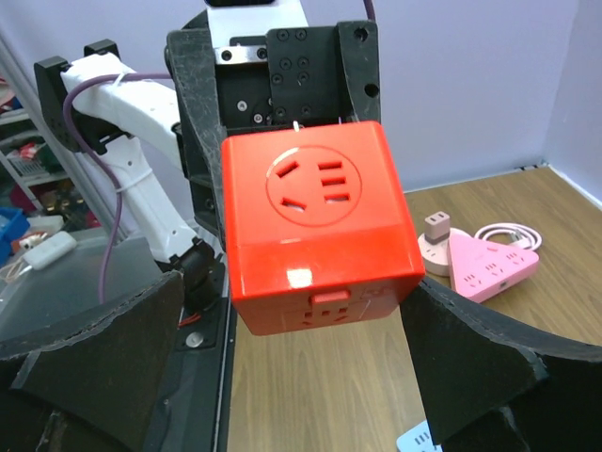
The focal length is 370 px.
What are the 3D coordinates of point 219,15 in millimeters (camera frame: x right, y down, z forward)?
(-49, -124, 215)

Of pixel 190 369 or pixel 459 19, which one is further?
pixel 459 19

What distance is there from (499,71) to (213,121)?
2.537 feet

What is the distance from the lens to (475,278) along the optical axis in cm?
55.1

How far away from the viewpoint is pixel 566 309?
549mm

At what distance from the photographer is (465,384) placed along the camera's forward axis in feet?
0.288

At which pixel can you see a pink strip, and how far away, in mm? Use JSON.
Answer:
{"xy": [489, 268], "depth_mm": 559}

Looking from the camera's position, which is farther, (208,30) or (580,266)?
(580,266)

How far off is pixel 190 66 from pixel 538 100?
0.853 m

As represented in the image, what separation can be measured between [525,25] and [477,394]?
84.6 centimetres

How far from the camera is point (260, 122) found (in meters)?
0.221

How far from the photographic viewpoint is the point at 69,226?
243.3 centimetres

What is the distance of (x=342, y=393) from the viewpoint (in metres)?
0.514

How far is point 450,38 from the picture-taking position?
70.9 centimetres

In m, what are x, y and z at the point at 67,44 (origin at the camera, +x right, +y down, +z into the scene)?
(-0.406, -0.317, 0.634)

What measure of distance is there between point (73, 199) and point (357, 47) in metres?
2.879

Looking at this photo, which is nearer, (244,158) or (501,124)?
(244,158)

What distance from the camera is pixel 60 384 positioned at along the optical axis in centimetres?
7.5
